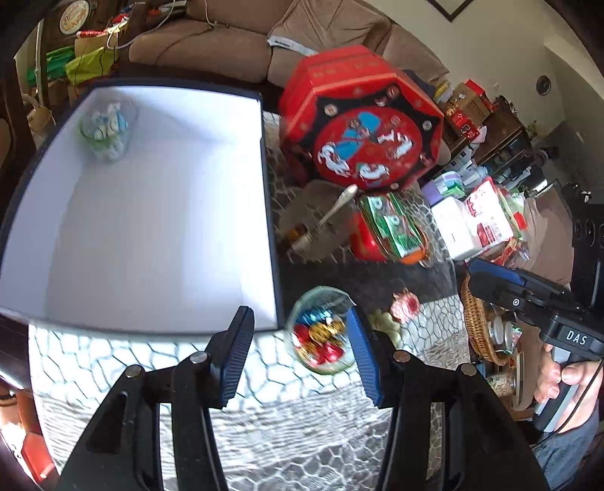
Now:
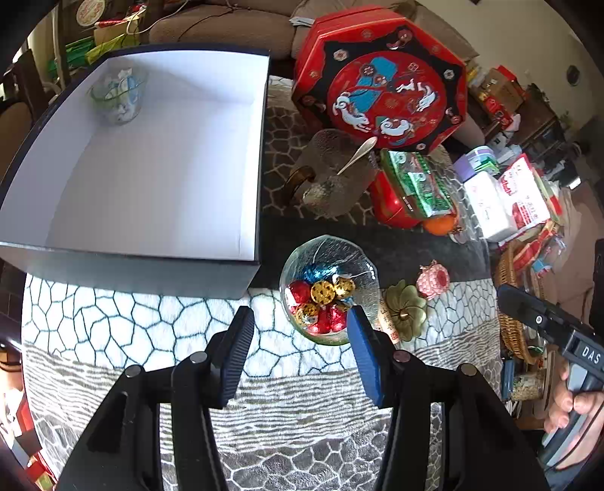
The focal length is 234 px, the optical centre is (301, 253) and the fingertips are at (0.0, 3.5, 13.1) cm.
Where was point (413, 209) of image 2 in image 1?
[388, 250]
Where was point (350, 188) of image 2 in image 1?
[332, 233]
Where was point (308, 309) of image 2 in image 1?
[309, 348]
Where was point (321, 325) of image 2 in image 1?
[319, 358]
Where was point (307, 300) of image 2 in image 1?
[308, 340]
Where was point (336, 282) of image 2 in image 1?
[329, 324]
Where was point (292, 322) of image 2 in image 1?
[295, 357]
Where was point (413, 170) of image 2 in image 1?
[389, 214]
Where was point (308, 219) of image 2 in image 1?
[297, 263]
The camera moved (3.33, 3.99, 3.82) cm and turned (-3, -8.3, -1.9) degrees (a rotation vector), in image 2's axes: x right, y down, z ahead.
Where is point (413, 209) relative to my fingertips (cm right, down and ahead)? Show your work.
Match in image 1: (388, 250)
Lens distortion: too large to triangulate
Depth by eye: about 26.4 cm
Right of the camera: about 14.0 cm
Down from the camera: about -5.5 cm
From the fingertips = (right, down, depth) - fingertips = (14.0, -5.5, 26.4) - (0.0, 3.5, 13.1) = (14.0, -9.0, 13.3) cm
If I closed now, would that point be between the fingertips? no
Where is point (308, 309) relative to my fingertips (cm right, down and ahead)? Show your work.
Match in image 1: (309, 348)
Lens distortion: small
With the camera's turn undone = (309, 348) rotated by (3, 8.3, 1.9) degrees = (340, 336)
Parallax in x = 340 - 308 = 32 px
Pixels from centre = 340 - 301 = 39 px
Depth = (focal length * move right - pixels from centre * move ahead) / parallax = (234 * 3.33 - 39 * 3.82) / 32 = (779.22 - 148.98) / 32 = 630.24 / 32 = 19.7 cm
Right of the camera = (x - centre x) * depth / focal length = (308 - 301) * 19.7 / 234 = 0.6 cm
Down from the camera = (y - centre y) * depth / focal length = (309 - 253) * 19.7 / 234 = 4.7 cm
From the fingertips = (right, down, depth) - fingertips = (0.6, 4.7, 19.7) - (0.0, 3.5, 13.1) = (0.6, 1.2, 6.6) cm
If I closed now, would that point be between the fingertips? no
